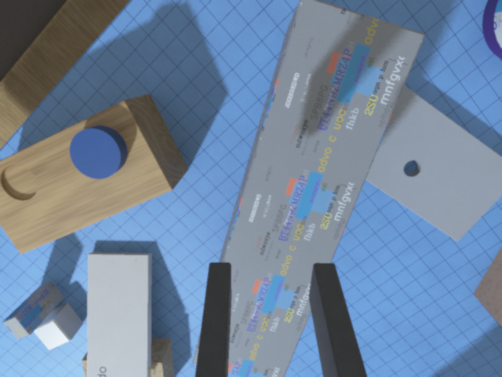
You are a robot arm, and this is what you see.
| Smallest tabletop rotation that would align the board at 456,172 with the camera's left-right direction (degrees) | 33 |
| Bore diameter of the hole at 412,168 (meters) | 0.014 |
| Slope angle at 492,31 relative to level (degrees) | 89 |
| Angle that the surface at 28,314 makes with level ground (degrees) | 90 |
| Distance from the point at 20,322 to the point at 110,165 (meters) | 0.171 |
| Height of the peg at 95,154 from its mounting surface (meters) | 0.013 |
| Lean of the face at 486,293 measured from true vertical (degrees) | 0 |
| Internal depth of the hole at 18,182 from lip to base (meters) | 0.004 |
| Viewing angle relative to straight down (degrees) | 19 |
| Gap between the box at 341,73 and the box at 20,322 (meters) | 0.165 |
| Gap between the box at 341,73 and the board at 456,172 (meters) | 0.014 |
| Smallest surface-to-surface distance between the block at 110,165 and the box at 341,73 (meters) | 0.046 |
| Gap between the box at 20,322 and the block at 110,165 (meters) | 0.059 |
